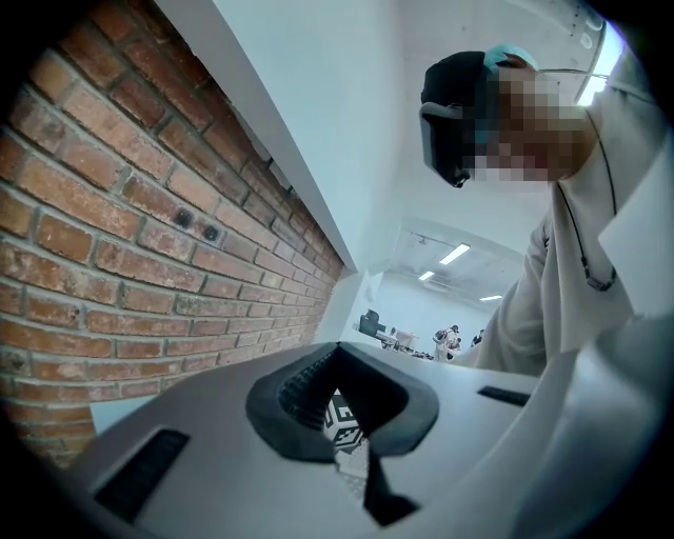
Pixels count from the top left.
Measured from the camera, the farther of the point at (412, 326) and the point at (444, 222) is the point at (412, 326).
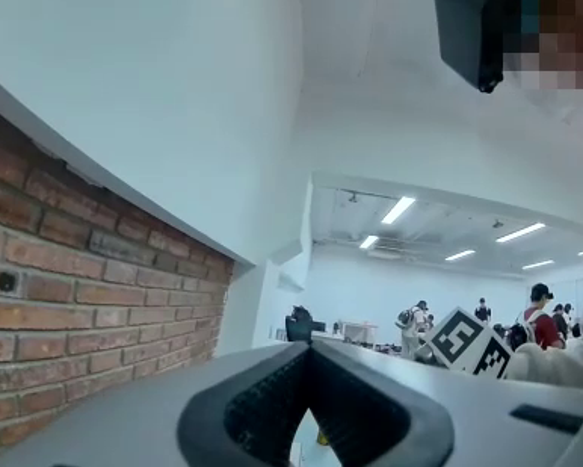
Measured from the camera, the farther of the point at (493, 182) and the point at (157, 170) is the point at (493, 182).
